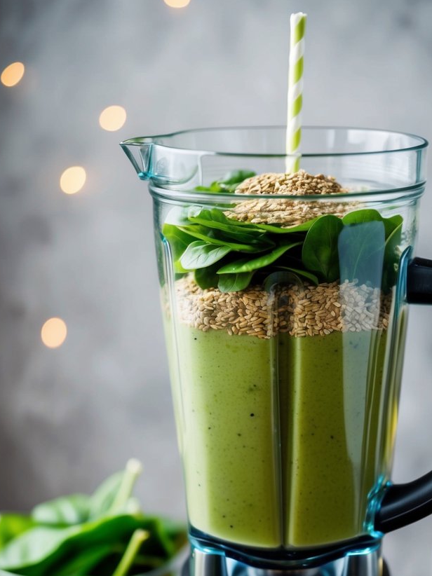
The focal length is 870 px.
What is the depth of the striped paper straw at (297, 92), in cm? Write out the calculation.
Edges: (298, 13), (292, 172)
Physical span ≈ 12.6 cm
Span in pixels = √((298 − 292)² + (172 − 13)²) = 159 px
Depth = focal length × physical span ÷ span in pixels = 870 × 12.6 ÷ 159 = 68.9 cm
